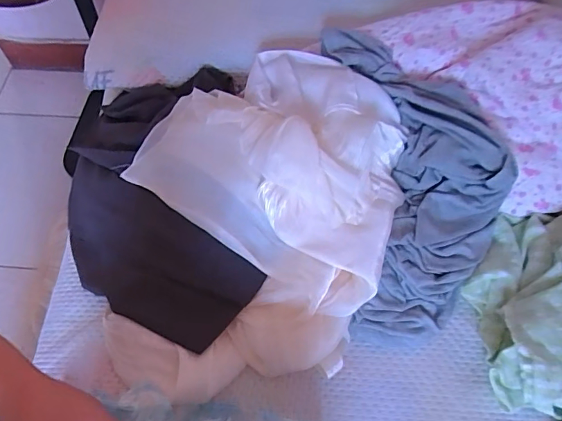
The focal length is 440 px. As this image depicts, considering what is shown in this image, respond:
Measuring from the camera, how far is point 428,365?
59.4 centimetres

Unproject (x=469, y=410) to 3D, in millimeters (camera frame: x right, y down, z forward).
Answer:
(237, 253, 570)

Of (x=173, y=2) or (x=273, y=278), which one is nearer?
(x=273, y=278)

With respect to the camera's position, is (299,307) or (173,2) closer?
(299,307)

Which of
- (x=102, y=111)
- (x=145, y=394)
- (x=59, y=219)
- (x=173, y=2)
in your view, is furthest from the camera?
(x=59, y=219)

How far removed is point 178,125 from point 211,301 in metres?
0.260

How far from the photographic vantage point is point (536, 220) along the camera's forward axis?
0.653 meters

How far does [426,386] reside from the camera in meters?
0.583

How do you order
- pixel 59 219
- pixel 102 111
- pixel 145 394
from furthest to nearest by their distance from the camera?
1. pixel 59 219
2. pixel 102 111
3. pixel 145 394

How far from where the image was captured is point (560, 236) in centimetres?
62.5

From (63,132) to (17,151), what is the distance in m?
0.160

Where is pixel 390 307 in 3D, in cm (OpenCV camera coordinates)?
(14.4, 12.9, 59.2)

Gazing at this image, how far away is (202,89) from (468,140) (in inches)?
15.57

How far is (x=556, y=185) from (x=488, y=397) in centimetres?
30.2

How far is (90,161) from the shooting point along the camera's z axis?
67.4cm

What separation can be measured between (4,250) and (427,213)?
114.1 cm

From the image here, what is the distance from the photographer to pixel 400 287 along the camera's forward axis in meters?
0.596

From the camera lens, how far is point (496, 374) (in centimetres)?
55.6

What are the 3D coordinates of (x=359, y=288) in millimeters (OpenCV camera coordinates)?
(100, 99, 567)

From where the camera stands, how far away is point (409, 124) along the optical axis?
64.6cm

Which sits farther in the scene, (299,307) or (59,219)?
(59,219)

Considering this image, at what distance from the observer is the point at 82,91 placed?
1.420 meters

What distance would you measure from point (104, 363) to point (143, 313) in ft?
0.273
